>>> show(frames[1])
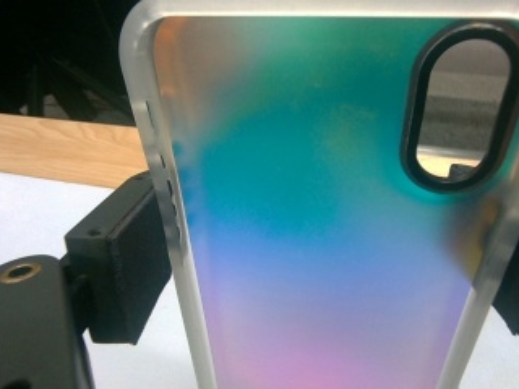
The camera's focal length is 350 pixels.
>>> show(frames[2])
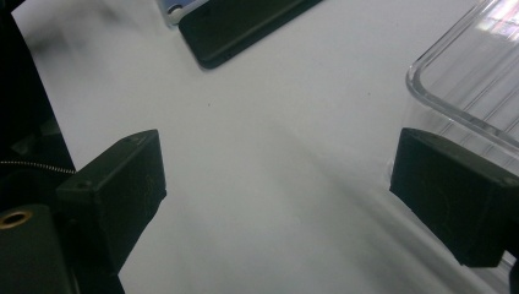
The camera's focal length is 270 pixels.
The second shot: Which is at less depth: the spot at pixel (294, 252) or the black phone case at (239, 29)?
the spot at pixel (294, 252)

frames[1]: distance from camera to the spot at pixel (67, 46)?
approximately 143.9 cm

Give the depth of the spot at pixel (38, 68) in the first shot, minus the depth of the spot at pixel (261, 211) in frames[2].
131.2 cm

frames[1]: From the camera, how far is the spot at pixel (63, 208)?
approximately 32.9 cm

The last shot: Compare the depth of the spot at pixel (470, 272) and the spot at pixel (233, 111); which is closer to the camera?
the spot at pixel (470, 272)

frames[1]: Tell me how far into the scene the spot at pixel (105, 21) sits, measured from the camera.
approximately 137.6 cm

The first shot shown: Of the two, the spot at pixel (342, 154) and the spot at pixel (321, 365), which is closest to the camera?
the spot at pixel (342, 154)

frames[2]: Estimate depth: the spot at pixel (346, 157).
approximately 15.0 cm

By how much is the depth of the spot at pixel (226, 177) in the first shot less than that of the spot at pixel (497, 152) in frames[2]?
4.7 cm

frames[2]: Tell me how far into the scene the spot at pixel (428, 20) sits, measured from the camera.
approximately 17.5 cm

